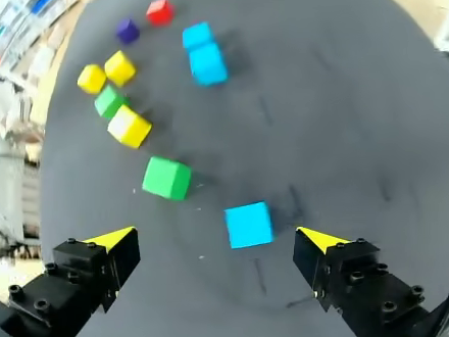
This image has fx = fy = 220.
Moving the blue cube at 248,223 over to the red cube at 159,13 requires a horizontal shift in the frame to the left.
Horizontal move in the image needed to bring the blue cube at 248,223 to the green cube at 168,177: left.
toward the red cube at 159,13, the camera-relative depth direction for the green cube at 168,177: farther
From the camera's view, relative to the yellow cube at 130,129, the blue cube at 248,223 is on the right.
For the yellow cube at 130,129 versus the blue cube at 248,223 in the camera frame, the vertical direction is up.
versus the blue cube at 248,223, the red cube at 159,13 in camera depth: farther
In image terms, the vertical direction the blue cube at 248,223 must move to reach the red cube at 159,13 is up.
